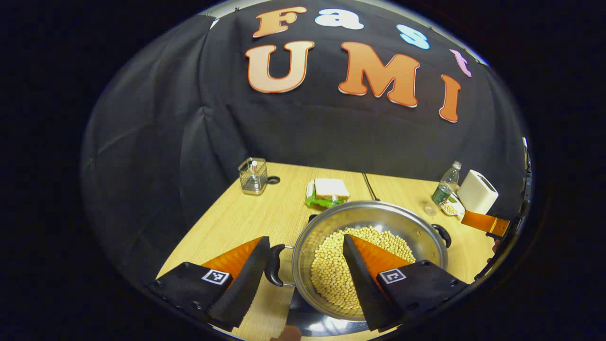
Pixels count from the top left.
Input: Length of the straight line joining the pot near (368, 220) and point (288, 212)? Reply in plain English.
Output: They're about 22.8 cm apart.
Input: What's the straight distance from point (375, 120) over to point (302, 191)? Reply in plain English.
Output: That's roughly 44.9 cm.
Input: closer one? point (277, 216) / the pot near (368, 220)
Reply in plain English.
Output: The pot near (368, 220) is nearer the lens.
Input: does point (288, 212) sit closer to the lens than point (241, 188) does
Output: yes
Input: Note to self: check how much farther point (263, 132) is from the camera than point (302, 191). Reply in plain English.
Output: Roughly 17.8 cm.
